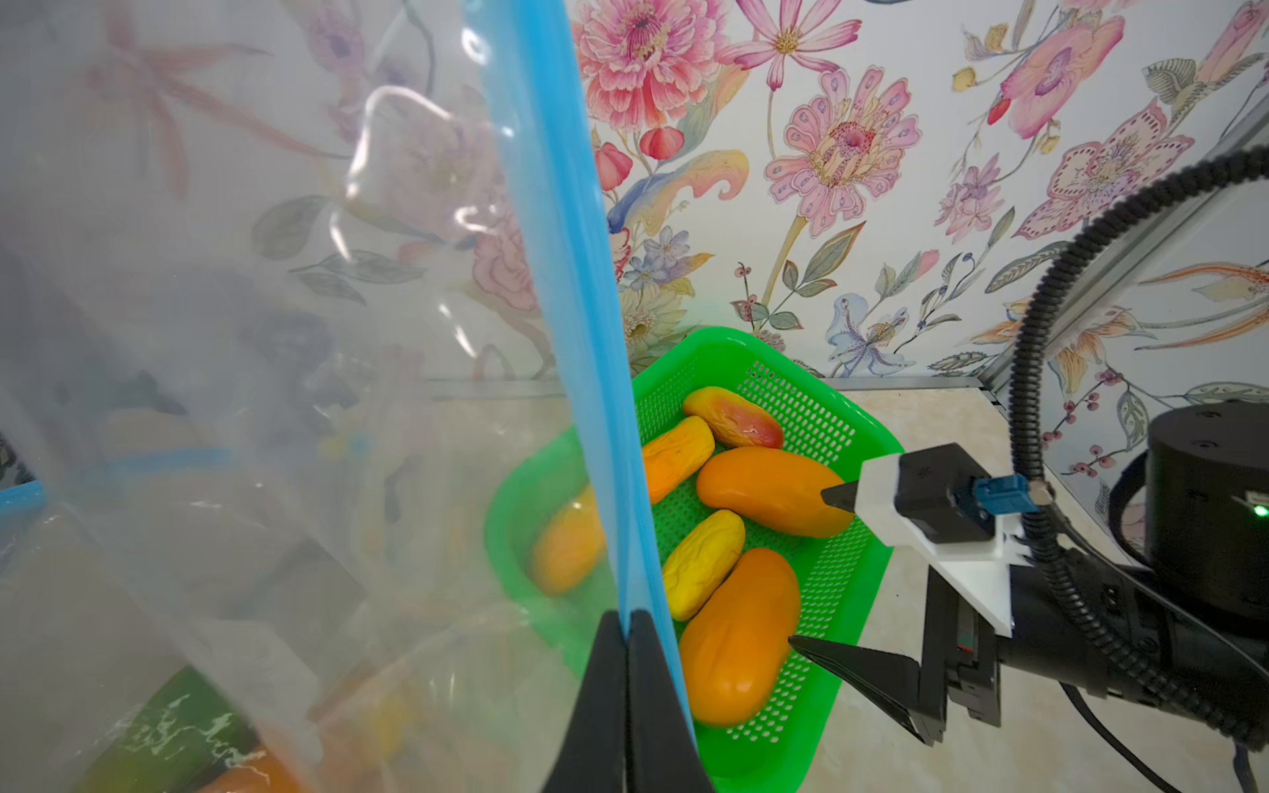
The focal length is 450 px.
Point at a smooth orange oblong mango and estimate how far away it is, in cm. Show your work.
Location: (760, 483)
Opposite edges: (766, 526), (790, 452)
Size in the image = √((790 - 766)² + (526 - 452)²) = 78 px
Actual size ≈ 7.3 cm
Depth = focal length × actual size / size in the image = 450 × 7.3 / 78 = 42.1 cm
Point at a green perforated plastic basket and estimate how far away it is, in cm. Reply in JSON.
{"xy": [760, 755], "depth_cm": 27.7}
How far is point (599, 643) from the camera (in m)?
0.083
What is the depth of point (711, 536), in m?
0.398
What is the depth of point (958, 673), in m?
0.204
